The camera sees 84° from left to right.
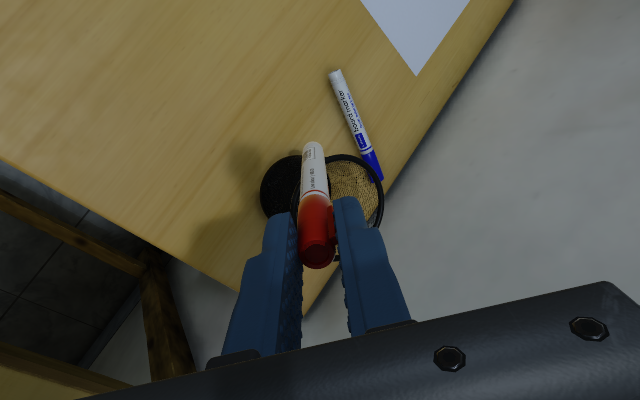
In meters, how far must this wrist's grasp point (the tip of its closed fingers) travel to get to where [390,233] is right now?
0.284

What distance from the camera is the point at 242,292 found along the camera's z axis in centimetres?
10.7

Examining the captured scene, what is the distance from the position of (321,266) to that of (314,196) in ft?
0.128

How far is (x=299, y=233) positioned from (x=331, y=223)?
0.013 meters

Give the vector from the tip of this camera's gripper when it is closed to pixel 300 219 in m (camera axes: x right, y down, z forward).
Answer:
(-0.007, -0.002, 0.001)

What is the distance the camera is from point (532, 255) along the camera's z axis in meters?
0.291

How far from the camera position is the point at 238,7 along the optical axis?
1.104 ft

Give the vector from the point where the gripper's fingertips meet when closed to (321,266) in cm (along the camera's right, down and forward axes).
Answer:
(0.2, 1.5, -1.3)

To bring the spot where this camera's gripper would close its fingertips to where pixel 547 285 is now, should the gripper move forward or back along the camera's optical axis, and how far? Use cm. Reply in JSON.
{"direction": "forward", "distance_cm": 11.8}

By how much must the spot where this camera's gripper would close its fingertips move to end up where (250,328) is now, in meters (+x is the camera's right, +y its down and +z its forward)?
(-0.016, 0.022, -0.061)

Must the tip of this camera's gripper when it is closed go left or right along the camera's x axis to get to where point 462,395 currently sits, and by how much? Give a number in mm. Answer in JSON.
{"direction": "right", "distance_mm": 21}

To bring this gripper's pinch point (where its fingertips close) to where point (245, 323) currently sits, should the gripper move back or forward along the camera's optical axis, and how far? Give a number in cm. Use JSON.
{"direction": "back", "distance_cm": 5.9}

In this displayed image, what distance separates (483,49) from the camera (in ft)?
1.668

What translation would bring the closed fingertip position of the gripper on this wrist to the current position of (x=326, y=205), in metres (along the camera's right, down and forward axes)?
(0.004, -0.008, 0.010)

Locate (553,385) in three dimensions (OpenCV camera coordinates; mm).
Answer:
(31, 25, 47)

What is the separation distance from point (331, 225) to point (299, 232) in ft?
0.044

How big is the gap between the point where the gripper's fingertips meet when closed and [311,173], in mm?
52

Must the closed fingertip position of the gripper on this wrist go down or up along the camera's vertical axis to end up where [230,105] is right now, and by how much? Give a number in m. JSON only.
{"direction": "up", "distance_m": 0.102}

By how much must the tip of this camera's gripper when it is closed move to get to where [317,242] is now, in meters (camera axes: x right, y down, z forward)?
(0.000, 0.005, -0.018)

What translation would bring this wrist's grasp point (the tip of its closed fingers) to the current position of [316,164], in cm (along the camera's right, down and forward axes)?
(-0.1, -3.2, 5.9)
